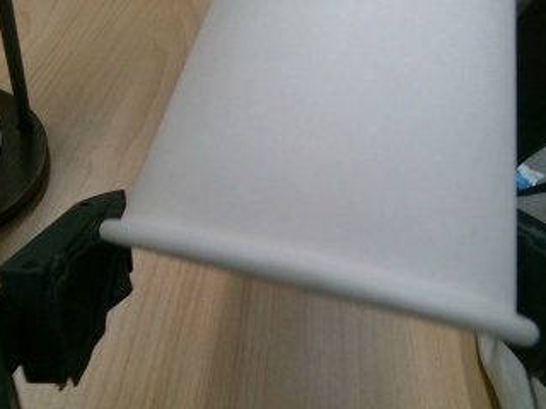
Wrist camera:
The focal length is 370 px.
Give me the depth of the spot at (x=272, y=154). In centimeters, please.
6.7 cm
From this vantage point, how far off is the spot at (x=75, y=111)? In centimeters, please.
22.8 cm
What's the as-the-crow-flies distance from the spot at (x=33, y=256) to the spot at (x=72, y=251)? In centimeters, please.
0.7 cm
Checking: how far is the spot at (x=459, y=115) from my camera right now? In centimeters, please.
7.0 cm
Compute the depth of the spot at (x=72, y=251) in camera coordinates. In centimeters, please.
6.8 cm
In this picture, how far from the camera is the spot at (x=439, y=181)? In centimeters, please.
6.6 cm
